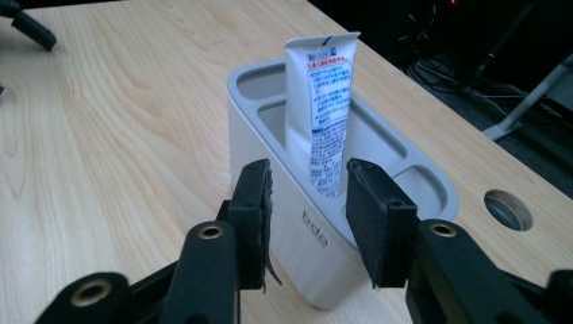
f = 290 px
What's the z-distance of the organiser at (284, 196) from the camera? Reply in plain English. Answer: Depth: 169 mm.
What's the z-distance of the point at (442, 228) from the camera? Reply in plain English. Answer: Depth: 69 mm.
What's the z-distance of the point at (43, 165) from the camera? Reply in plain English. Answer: Depth: 257 mm.
